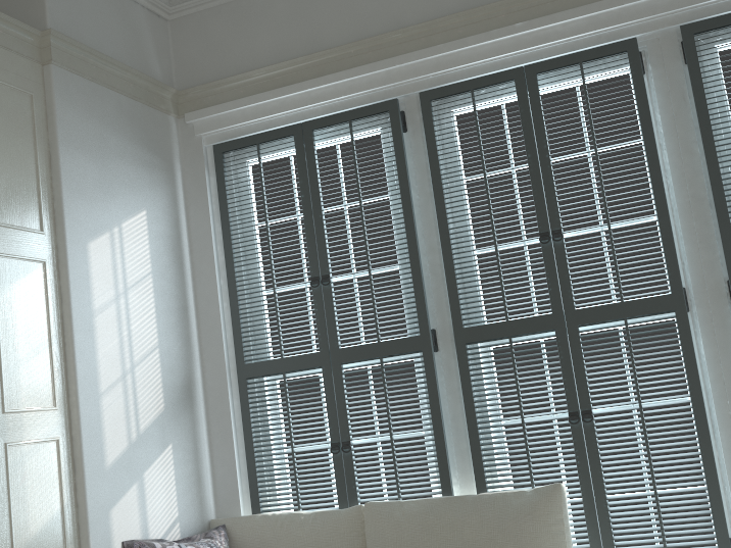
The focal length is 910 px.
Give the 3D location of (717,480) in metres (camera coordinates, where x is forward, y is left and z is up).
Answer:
(3.06, -1.21, -0.71)

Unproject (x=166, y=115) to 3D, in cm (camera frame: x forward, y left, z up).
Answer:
(399, 87, 69)

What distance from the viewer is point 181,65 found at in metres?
4.10

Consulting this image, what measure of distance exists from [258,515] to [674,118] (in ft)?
7.32

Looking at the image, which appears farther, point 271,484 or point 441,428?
point 271,484

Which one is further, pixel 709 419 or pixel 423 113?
pixel 423 113

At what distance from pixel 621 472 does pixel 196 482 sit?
5.52ft

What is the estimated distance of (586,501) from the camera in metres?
3.22

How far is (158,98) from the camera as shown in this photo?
12.9 feet

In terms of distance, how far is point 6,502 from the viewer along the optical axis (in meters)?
2.83

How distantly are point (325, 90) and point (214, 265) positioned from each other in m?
0.89

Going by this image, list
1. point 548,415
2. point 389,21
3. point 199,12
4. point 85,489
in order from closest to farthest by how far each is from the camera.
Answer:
point 85,489
point 548,415
point 389,21
point 199,12

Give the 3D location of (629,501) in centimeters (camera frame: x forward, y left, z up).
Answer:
(317, -93, -81)

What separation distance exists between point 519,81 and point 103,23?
5.50ft

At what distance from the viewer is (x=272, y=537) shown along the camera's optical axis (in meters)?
3.57

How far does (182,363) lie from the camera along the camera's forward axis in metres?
3.77

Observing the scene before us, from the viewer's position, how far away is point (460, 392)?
3494mm

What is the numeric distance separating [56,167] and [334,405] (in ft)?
4.51

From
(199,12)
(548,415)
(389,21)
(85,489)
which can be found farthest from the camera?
(199,12)

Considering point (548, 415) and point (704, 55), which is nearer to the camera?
point (704, 55)

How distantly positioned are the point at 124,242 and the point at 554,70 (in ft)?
5.85

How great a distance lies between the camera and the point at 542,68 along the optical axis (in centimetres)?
343

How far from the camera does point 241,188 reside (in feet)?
13.0
